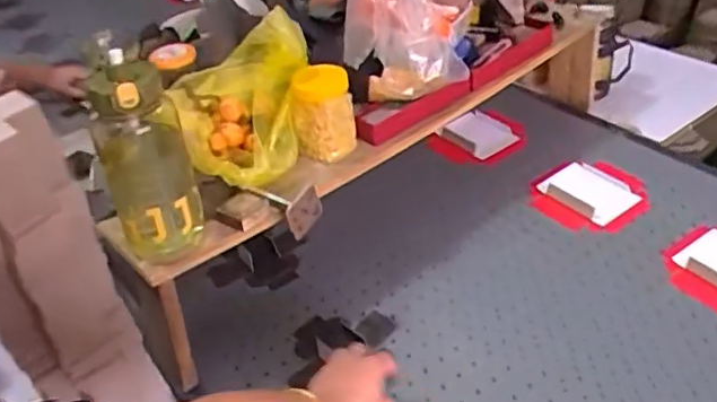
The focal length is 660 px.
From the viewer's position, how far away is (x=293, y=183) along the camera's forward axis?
859 mm

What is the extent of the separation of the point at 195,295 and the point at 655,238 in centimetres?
66.9

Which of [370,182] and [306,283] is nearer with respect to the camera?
[306,283]

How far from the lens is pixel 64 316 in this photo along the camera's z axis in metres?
0.64

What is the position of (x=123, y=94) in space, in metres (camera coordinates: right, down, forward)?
(-0.228, -0.104, 0.639)

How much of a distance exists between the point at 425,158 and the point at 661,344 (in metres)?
0.49

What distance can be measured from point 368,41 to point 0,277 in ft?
1.98

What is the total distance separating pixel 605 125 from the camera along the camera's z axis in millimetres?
1216

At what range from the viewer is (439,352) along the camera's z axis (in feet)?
2.70

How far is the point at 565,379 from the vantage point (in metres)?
0.77

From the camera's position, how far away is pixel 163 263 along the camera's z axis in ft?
2.45

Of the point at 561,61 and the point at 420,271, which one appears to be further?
the point at 561,61

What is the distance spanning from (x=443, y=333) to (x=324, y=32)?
55.7 centimetres

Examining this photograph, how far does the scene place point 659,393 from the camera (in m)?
0.73

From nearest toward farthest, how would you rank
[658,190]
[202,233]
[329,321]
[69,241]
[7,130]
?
[7,130] < [69,241] < [202,233] < [329,321] < [658,190]

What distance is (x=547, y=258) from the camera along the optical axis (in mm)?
940

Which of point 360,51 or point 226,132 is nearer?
point 226,132

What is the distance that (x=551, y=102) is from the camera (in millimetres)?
1316

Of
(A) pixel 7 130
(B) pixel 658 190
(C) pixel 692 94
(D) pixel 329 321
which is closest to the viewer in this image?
(A) pixel 7 130

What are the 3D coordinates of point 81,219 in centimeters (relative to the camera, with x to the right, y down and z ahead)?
(-27.1, 1.8, 64.6)

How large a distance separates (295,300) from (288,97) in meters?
0.28

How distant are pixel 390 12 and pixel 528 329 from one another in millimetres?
471

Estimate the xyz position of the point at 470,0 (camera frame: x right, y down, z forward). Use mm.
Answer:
(170, -305, 1007)
